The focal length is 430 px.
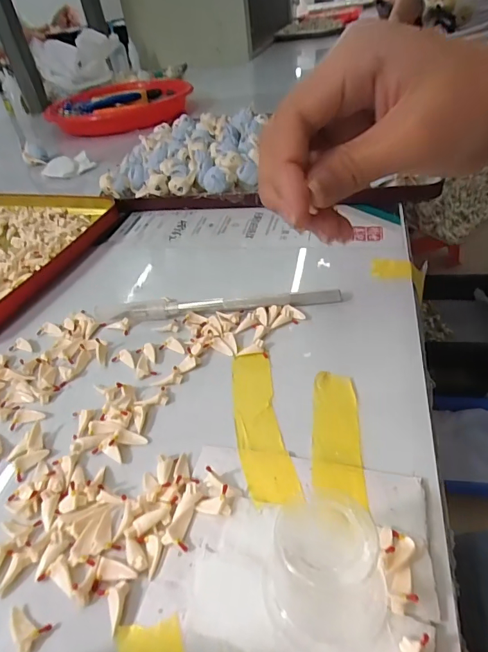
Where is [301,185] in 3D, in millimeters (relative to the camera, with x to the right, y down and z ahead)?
(23, -57, 176)

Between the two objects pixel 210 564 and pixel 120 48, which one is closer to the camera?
pixel 210 564

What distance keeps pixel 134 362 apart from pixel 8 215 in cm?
26.6

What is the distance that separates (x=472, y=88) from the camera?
0.552 feet

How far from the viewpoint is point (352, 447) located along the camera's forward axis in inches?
7.13

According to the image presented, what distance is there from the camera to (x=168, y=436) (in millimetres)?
197

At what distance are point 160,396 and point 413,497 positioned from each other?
0.121 m

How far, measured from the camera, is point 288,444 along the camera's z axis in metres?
0.185

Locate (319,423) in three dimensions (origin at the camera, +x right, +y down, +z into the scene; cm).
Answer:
(3.4, 4.3, 19.2)

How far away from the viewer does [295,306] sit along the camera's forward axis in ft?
0.836

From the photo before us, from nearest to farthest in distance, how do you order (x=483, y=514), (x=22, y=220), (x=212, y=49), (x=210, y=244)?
(x=210, y=244)
(x=22, y=220)
(x=483, y=514)
(x=212, y=49)

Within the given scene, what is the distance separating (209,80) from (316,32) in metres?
0.403

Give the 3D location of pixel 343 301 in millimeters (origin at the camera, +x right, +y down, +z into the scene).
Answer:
(60, -15, 258)

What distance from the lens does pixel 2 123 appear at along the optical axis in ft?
2.443

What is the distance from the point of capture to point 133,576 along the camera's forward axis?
150mm

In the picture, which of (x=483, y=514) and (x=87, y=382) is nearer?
(x=87, y=382)

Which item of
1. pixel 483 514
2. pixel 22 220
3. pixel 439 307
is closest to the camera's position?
pixel 22 220

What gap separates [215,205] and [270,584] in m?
0.306

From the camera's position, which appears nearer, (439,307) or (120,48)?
(120,48)

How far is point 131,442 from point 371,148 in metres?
0.163

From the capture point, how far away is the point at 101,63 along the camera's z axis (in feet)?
2.368

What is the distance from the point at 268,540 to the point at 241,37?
3.887 ft

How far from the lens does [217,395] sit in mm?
215
